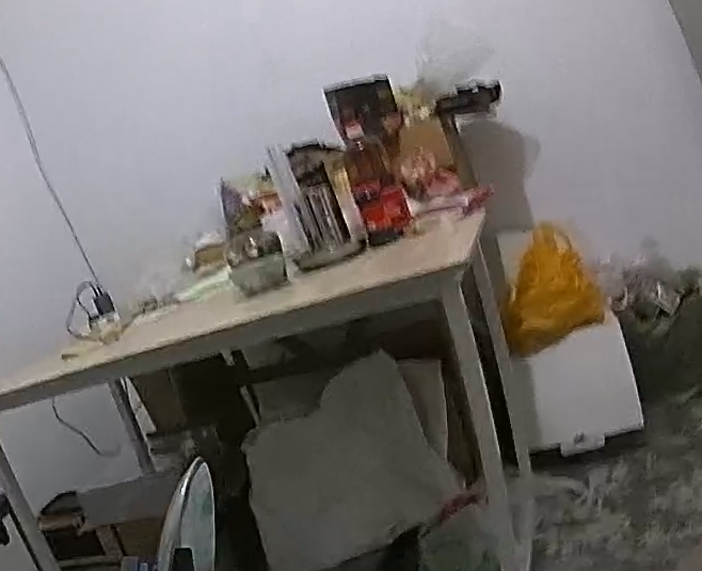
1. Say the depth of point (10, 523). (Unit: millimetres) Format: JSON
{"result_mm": 1782}
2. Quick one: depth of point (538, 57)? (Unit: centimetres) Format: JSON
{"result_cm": 207.5}
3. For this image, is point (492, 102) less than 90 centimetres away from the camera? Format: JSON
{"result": false}
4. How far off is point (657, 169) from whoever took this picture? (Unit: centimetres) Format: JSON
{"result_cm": 203.9}
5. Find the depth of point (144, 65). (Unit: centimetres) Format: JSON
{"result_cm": 240.3}
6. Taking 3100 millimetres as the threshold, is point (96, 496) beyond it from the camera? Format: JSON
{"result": false}
